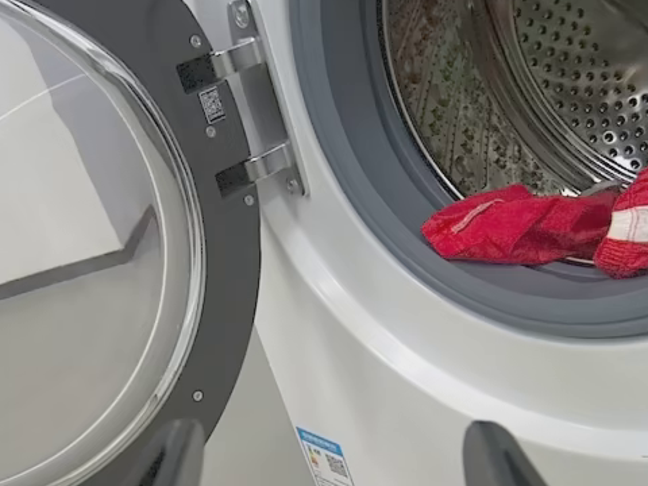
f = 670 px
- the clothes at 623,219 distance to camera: 41 cm
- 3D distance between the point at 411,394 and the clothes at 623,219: 20 cm
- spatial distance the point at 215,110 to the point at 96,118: 8 cm
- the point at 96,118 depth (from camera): 44 cm
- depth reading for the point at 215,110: 47 cm
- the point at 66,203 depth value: 43 cm
